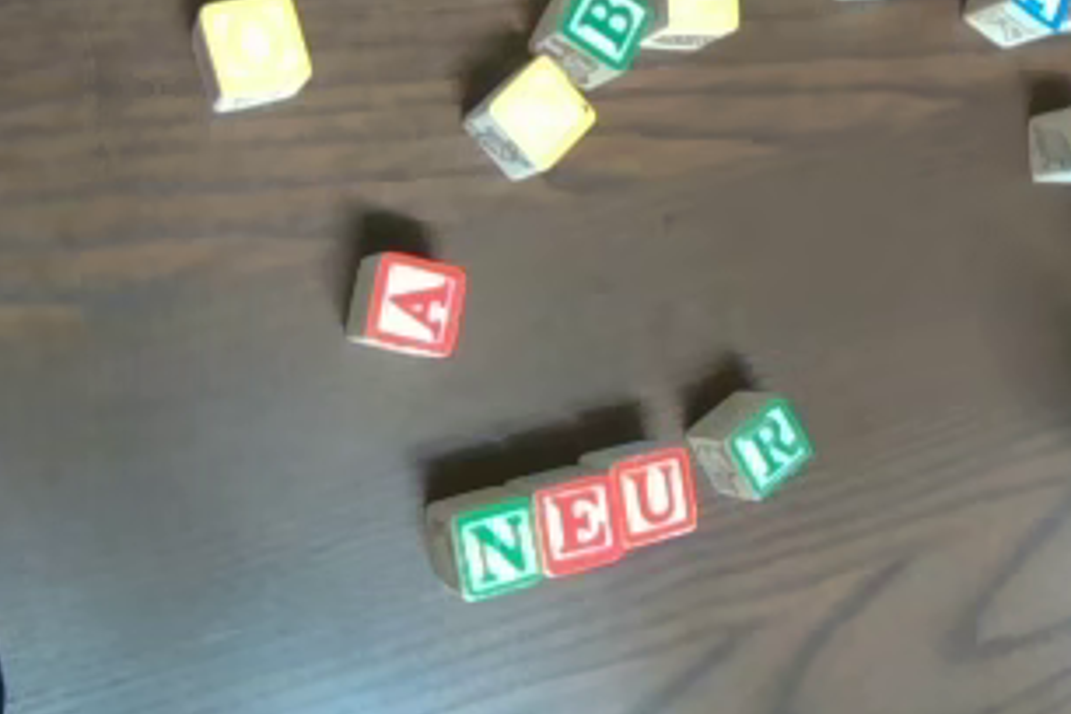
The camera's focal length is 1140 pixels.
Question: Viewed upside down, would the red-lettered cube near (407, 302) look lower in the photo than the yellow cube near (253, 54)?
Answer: no

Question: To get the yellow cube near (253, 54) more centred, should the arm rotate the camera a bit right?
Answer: no

